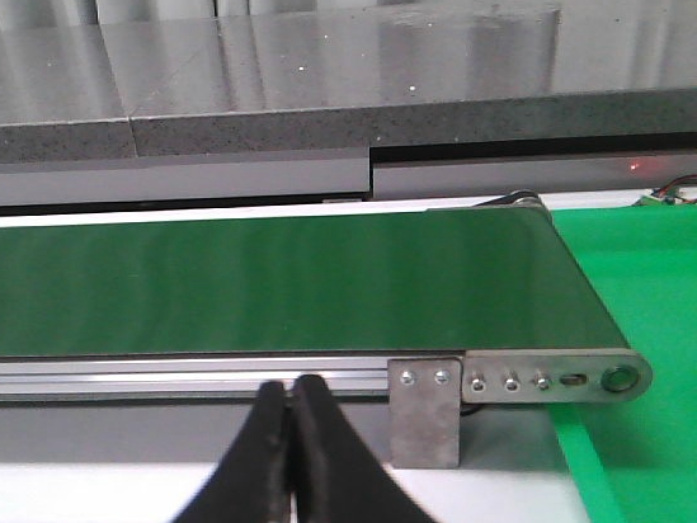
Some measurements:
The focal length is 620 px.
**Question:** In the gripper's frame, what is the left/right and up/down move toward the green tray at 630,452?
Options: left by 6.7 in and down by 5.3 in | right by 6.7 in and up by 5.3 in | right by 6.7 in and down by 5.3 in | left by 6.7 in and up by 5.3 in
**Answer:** right by 6.7 in and down by 5.3 in

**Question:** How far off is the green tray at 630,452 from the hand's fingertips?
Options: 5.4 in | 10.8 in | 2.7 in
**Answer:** 10.8 in

